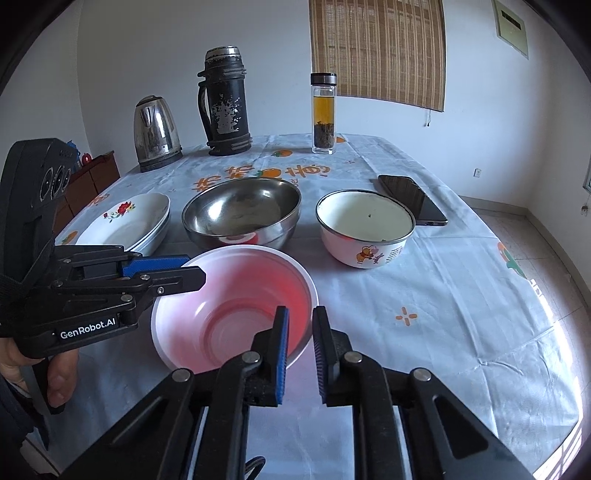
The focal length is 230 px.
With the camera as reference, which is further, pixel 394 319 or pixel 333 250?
pixel 333 250

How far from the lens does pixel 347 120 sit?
1.620 m

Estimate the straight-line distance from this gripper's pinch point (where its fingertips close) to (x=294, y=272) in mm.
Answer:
34

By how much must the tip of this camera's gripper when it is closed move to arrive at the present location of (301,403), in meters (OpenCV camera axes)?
(0.002, 0.068, 0.006)

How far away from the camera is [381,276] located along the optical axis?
0.225 meters

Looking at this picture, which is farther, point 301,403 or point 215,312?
point 215,312

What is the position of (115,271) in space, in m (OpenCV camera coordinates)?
(-0.146, 0.014, 0.138)

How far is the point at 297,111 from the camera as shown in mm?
1574

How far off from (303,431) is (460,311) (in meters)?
0.184

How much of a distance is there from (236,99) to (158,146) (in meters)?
0.292

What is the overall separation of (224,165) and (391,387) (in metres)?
0.549

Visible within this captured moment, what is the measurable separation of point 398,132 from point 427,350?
2013 mm

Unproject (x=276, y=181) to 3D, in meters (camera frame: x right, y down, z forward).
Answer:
(-0.026, -0.087, 0.262)

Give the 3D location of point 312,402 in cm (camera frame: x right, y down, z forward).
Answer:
(1.0, 10.5, 13.6)

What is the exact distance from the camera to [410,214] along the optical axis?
0.224 metres

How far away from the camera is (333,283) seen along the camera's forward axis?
8.70 inches

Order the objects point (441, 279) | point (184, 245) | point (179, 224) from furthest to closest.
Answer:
point (179, 224) > point (184, 245) > point (441, 279)

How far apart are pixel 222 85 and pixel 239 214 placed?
18.16 inches

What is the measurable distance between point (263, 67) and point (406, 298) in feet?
6.267

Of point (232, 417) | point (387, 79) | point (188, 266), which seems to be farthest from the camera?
point (387, 79)

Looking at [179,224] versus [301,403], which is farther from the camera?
[179,224]

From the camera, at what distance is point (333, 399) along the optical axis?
0.066 metres

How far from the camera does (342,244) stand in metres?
0.208

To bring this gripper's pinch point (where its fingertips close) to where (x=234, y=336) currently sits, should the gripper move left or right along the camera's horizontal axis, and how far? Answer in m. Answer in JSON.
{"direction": "left", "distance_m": 0.050}

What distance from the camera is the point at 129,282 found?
0.105 m

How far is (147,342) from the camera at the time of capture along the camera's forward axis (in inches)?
6.56

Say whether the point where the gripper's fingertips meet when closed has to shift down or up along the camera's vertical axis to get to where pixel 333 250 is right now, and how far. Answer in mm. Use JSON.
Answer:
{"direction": "up", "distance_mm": 40}
